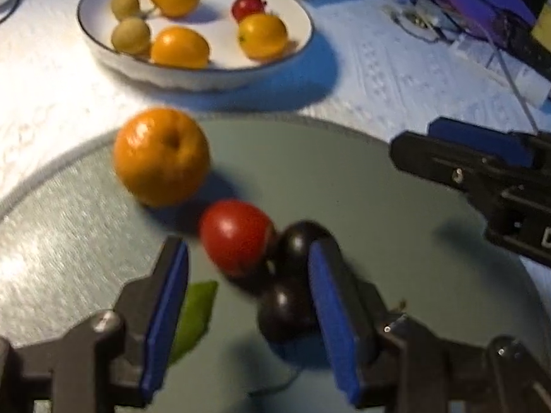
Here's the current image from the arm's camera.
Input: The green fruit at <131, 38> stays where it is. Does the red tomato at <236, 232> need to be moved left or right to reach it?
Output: left
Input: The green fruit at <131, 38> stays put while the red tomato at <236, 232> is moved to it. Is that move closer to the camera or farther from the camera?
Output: farther
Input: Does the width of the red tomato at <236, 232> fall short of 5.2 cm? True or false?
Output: true
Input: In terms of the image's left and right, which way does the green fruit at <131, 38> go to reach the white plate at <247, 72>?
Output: right
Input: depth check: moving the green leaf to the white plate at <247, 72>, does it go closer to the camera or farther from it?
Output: farther
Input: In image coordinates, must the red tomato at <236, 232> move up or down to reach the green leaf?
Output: down
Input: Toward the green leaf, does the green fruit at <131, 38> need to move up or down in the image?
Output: down
